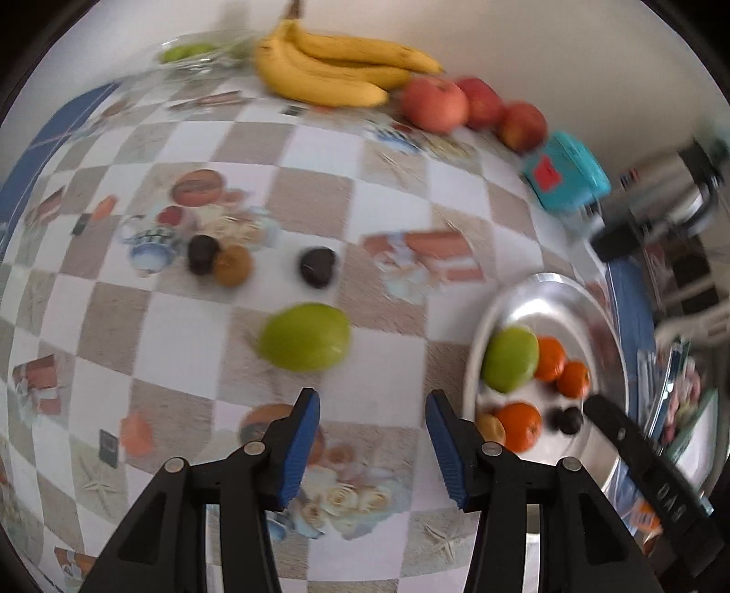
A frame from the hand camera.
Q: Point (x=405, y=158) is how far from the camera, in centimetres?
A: Roughly 23.3 centimetres.
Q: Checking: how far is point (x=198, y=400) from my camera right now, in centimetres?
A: Roughly 14.6 centimetres.
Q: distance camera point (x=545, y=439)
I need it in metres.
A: Roughly 0.198 metres.
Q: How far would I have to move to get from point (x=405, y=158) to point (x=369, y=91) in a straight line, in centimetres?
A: Roughly 9.3 centimetres.
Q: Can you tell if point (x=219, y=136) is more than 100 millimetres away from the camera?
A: Yep.
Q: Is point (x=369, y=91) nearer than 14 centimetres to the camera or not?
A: Nope.
